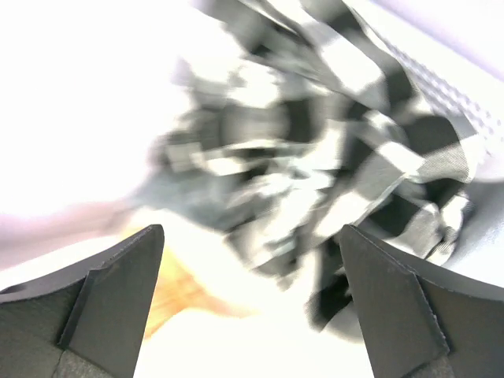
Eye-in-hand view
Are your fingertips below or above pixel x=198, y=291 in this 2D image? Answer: Above.
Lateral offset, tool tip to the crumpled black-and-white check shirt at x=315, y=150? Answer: Right by 5.2 cm.
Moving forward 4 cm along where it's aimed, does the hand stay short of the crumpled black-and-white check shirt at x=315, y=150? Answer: Yes.
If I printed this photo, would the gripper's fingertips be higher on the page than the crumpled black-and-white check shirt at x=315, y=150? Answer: No.
